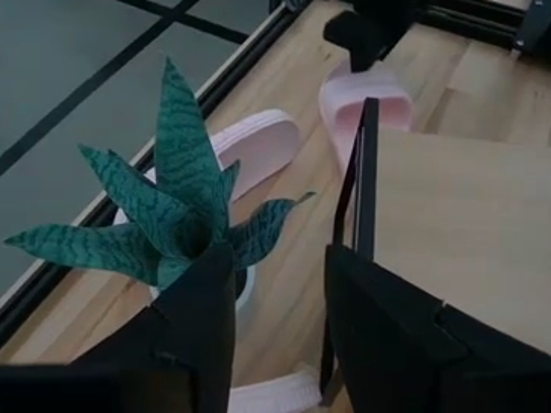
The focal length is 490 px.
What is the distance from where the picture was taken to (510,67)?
2.278ft

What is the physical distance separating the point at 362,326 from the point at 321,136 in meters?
0.549

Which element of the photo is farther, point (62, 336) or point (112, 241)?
point (62, 336)

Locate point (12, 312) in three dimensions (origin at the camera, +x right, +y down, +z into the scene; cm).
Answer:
(-26.4, 10.7, 47.5)

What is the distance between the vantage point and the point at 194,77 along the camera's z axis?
2.010 metres

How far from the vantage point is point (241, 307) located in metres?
0.419

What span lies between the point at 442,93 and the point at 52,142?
1.559m

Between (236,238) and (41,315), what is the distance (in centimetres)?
25.0

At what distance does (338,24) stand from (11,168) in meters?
1.570

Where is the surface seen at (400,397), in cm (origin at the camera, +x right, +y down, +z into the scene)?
(1.8, 2.7, 7.2)

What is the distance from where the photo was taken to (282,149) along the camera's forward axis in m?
0.567

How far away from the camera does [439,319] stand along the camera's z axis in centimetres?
7.3

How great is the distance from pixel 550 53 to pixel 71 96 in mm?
1772

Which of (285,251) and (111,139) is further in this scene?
(111,139)

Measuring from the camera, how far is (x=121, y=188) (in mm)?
314

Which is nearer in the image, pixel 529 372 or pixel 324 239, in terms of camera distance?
pixel 529 372

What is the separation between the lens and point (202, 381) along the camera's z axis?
0.211 ft

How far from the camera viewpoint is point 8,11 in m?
2.299

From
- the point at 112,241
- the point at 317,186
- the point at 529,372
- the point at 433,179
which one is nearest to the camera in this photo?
the point at 529,372

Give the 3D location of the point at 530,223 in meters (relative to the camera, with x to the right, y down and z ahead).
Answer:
(0.188, 0.012, 0.378)

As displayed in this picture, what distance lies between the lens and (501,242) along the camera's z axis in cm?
36.9

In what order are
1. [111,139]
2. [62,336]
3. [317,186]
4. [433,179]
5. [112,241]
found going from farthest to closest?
[111,139] → [317,186] → [62,336] → [433,179] → [112,241]

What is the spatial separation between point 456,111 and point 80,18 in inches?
84.21
